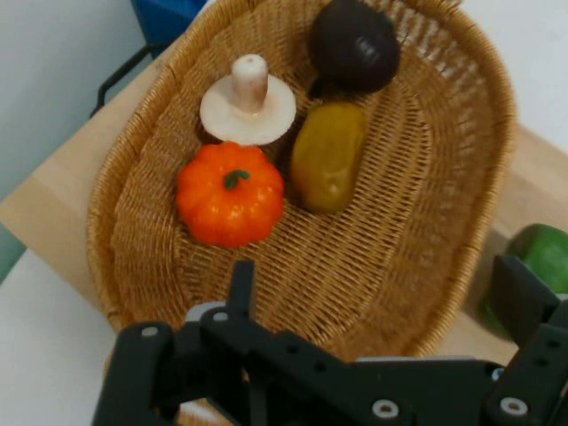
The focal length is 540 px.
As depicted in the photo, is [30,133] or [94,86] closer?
[30,133]

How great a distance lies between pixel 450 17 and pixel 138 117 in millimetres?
265

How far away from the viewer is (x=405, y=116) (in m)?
0.482

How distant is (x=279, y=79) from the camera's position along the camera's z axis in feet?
1.513

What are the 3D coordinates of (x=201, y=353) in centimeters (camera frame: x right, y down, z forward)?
(-2.0, 3.4, 13.1)

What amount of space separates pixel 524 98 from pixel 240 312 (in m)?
0.450

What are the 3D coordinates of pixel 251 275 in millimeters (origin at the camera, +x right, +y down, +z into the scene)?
(-10, 20, 166)

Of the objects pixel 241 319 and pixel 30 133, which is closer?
pixel 241 319

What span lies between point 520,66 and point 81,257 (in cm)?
43.2

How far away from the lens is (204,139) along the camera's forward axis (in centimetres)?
46.5

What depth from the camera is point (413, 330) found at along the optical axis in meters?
0.368

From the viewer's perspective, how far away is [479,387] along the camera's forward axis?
0.109m

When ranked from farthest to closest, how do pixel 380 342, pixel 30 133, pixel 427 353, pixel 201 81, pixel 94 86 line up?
1. pixel 94 86
2. pixel 30 133
3. pixel 201 81
4. pixel 380 342
5. pixel 427 353

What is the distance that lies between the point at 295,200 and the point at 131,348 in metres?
0.332

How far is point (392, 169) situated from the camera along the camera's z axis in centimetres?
46.4

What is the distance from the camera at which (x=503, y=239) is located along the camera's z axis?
0.446 m

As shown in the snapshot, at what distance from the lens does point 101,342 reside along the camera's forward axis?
410mm
